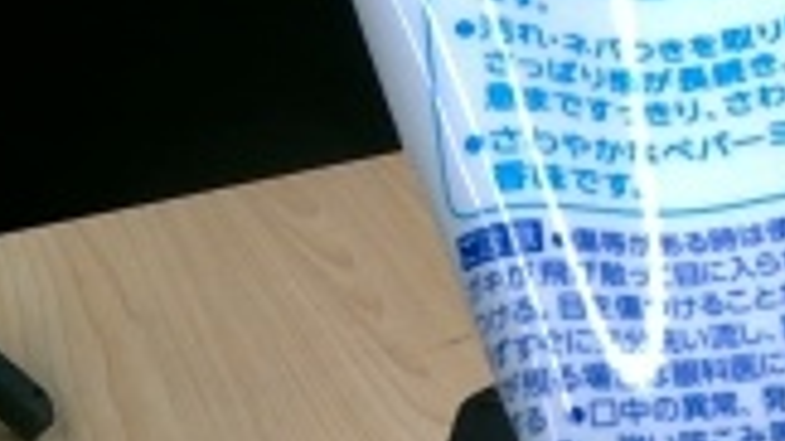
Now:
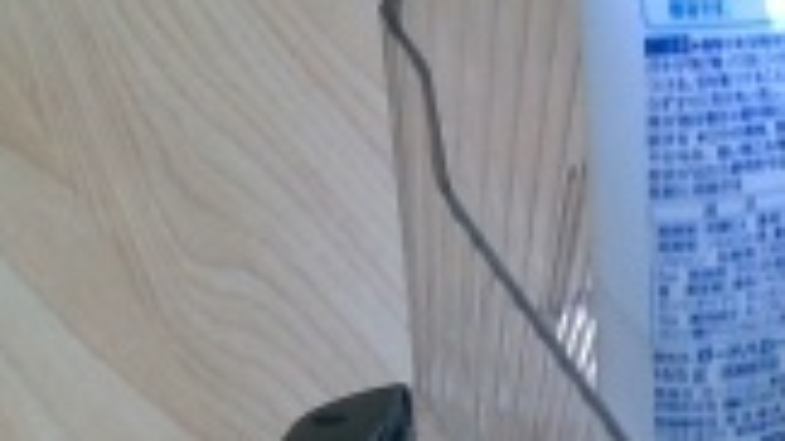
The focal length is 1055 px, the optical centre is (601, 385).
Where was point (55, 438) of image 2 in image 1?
out of view
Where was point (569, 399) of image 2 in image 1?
out of view
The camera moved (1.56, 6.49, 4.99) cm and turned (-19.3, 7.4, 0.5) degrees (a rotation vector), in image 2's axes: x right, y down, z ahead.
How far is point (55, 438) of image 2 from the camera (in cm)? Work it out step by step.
In image 1: out of view, so can't triangulate
Estimated depth ≈ 22.1 cm
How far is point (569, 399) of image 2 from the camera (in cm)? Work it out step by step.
In image 1: out of view, so can't triangulate
Estimated depth ≈ 15.1 cm
